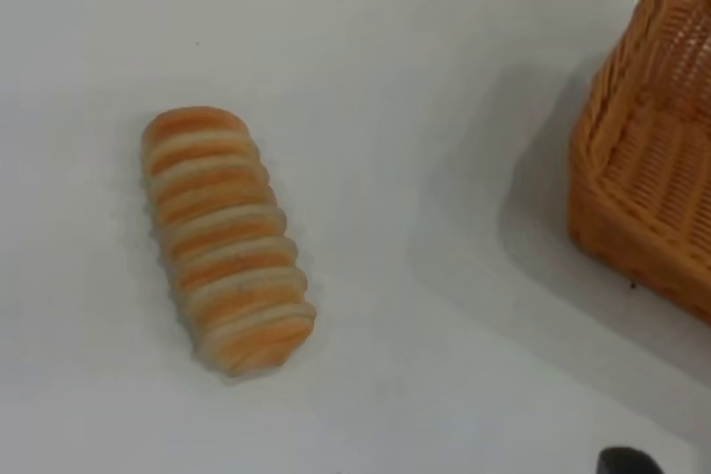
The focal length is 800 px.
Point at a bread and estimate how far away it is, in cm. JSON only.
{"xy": [240, 287], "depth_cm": 38.8}
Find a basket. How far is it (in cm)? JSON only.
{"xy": [705, 140], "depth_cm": 54.3}
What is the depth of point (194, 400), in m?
0.401
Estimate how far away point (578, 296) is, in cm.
49.1
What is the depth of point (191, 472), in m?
0.388
